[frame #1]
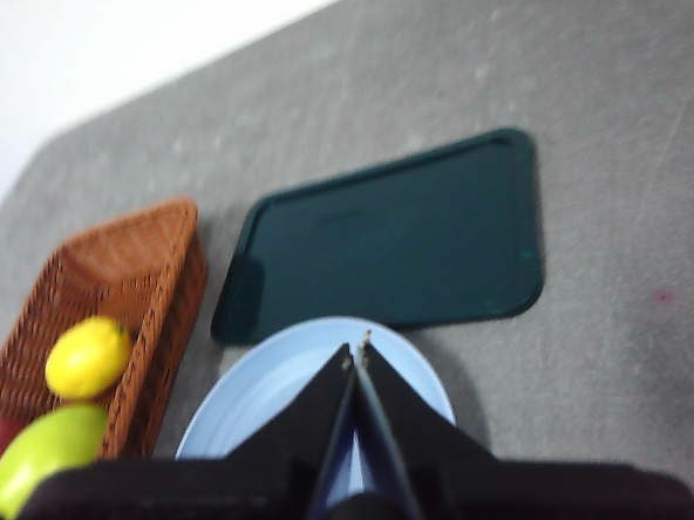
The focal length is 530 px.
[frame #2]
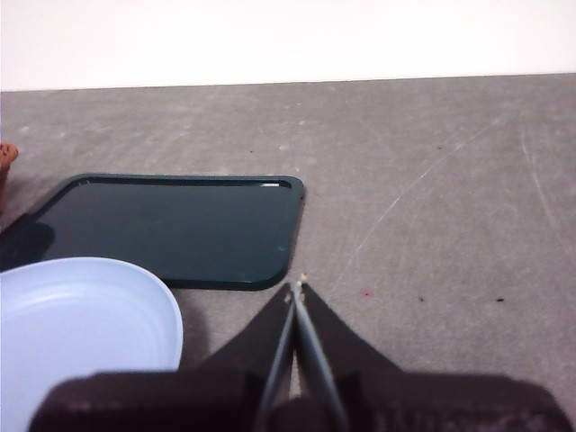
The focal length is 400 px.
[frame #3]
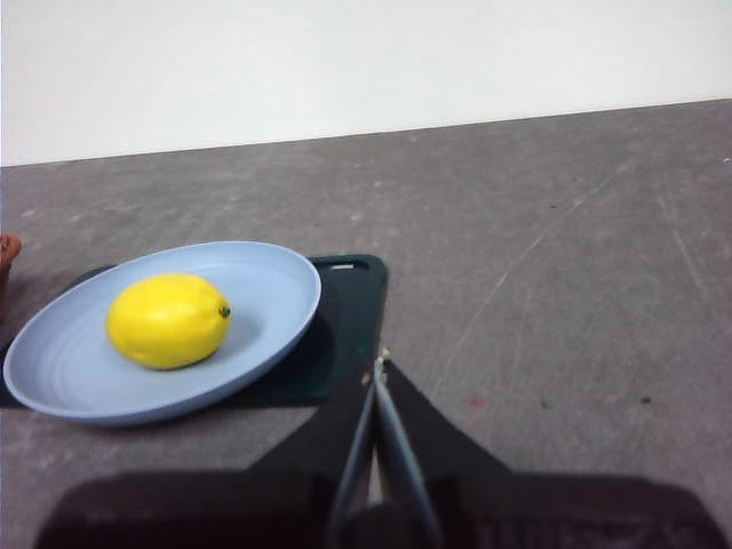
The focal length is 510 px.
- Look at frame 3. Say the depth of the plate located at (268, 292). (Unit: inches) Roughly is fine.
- approximately 15 inches
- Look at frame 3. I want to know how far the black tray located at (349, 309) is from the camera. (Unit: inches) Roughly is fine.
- approximately 15 inches
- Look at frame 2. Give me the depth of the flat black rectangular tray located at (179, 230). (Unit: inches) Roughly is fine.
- approximately 14 inches
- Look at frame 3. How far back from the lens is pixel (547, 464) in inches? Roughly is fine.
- approximately 10 inches
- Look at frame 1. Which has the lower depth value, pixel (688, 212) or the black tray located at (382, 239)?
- pixel (688, 212)
